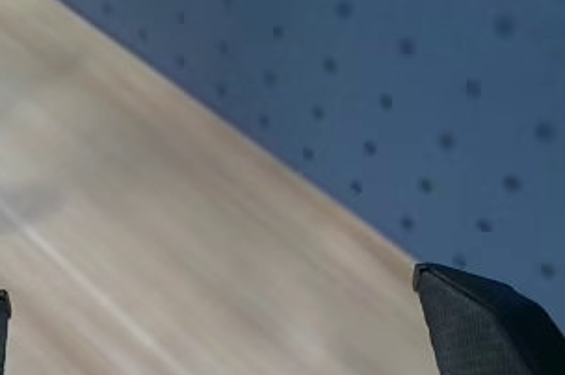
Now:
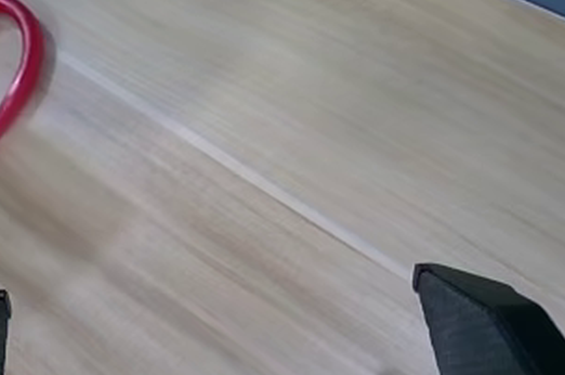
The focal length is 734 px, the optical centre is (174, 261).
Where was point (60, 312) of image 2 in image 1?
out of view
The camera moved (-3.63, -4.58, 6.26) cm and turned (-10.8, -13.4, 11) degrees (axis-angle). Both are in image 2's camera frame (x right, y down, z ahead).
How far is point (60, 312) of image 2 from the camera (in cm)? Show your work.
In image 1: out of view, so can't triangulate
Depth ≈ 24.2 cm
